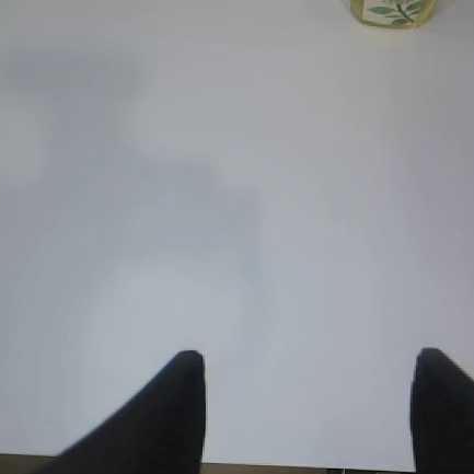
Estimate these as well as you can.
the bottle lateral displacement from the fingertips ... 68mm to the right.
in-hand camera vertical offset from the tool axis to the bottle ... 85mm up.
